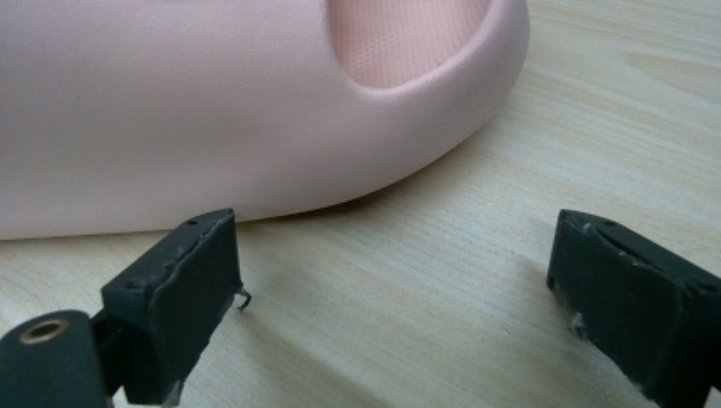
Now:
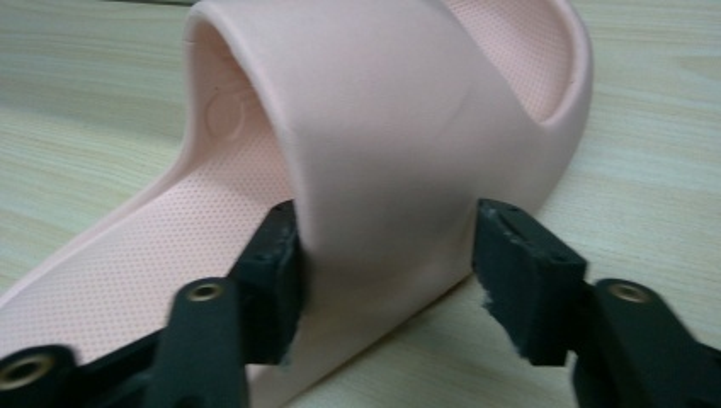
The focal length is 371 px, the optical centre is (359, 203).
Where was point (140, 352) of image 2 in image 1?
on the gripper
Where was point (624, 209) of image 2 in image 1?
[518, 197]
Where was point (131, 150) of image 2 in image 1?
hidden
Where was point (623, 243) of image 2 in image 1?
[503, 232]
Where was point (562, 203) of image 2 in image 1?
[451, 177]
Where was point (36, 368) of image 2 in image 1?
on the gripper
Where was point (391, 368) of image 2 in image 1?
hidden
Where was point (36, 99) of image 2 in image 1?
out of view
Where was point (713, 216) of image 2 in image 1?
hidden
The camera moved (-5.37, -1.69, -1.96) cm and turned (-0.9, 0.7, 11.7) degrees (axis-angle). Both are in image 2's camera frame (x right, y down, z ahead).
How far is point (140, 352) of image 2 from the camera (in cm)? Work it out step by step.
Match in image 1: it moves with the camera, so can't triangulate
Depth by eye ~ 6.3 cm
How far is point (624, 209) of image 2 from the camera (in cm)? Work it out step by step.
Match in image 1: (518, 197)
Lens distortion: small
Without the rotation = (518, 197) rotated by (0.9, -0.7, -11.7) degrees = (508, 160)
Disparity in x = 508 - 624 = -116 px
Pixels from centre = 508 - 359 = 149 px
Depth = (focal length * move right - pixels from centre * move ahead) / disparity = (371 * (-5.37) - 149 * (-1.96)) / (-116) = (-1992.27 - (-292.04)) / (-116) = -1700.23 / (-116) = 14.7 cm
